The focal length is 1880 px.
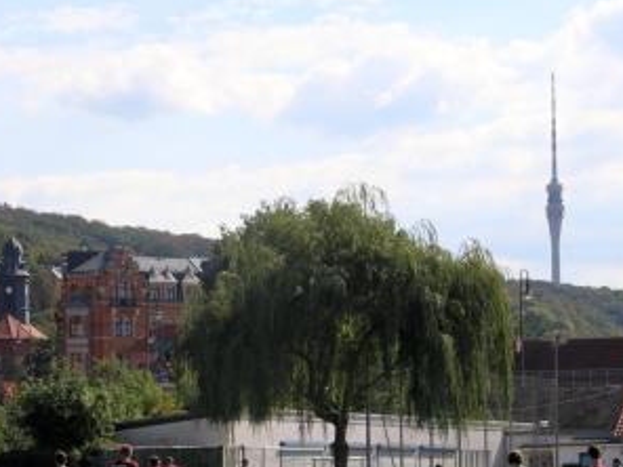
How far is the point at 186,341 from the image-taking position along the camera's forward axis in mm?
71381

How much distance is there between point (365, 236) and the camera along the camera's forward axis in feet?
232

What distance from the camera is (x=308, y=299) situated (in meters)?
69.2

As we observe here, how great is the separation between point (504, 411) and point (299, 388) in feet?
30.6

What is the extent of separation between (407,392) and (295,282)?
5772 millimetres

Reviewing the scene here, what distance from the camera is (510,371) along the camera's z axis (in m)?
70.8

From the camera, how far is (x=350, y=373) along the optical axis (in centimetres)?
7047

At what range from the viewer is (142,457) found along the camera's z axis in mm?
74883

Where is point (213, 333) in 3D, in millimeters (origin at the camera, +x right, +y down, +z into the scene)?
(-3685, 3769, 70642)

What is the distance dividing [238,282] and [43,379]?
10584 mm

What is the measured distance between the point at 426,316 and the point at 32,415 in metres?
16.5

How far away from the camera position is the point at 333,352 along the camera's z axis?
230 ft

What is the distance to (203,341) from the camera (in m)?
70.8

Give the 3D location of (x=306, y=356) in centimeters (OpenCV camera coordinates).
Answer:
(-19, 460, 7008)

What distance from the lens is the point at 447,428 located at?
69.2m

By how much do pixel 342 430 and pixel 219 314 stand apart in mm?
6367

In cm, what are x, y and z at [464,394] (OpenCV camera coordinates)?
(558, 590, 6902)

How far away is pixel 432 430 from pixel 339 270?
22.5ft
